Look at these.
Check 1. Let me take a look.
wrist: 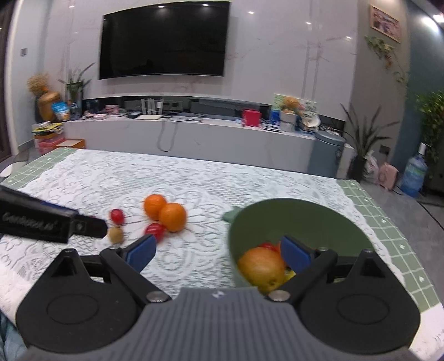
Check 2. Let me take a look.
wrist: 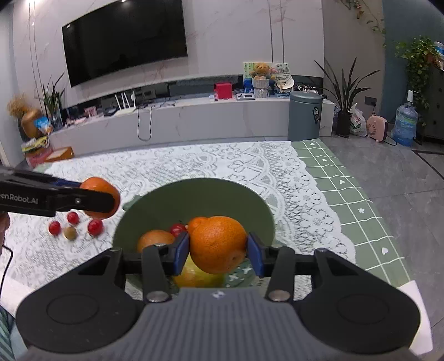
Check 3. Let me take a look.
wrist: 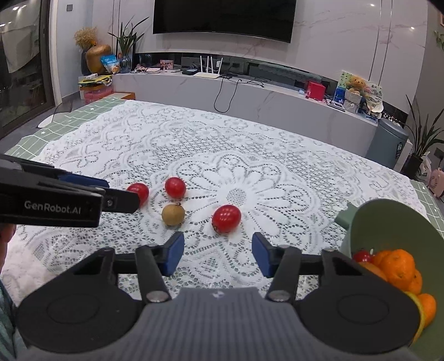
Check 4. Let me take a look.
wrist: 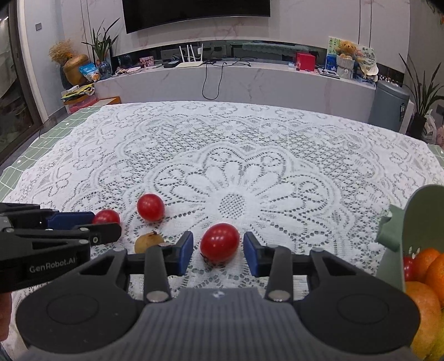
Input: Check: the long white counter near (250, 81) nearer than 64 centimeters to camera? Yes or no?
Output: No.
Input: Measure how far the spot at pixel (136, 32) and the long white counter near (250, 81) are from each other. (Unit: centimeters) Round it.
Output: Around 120 centimeters.
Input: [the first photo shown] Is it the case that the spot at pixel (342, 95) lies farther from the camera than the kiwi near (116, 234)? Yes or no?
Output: Yes.
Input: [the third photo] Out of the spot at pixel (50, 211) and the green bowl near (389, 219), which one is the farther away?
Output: The green bowl near (389, 219) is the more distant one.
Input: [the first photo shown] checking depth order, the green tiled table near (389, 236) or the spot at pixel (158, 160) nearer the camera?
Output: the green tiled table near (389, 236)
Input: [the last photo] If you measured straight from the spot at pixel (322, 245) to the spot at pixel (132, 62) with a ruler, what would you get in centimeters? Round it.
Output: That's roughly 225 centimeters.
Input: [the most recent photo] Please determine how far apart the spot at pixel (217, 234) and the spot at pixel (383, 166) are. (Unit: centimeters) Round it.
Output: Just about 29 centimeters.
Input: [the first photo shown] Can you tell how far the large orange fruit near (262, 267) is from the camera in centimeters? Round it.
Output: Close to 21 centimeters.
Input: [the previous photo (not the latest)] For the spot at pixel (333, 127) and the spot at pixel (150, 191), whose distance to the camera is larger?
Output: The spot at pixel (333, 127) is the more distant one.
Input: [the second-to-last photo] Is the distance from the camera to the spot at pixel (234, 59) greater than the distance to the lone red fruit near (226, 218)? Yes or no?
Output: Yes.
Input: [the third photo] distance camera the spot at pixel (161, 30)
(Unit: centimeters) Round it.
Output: Approximately 145 centimeters.
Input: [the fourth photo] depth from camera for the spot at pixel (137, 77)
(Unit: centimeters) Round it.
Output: Roughly 149 centimeters.
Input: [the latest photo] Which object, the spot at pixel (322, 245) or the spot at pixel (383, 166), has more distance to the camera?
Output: My answer is the spot at pixel (383, 166).
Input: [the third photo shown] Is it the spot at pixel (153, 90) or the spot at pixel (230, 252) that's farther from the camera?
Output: It would be the spot at pixel (153, 90).
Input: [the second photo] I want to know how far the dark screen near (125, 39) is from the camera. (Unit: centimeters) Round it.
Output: About 132 centimeters.
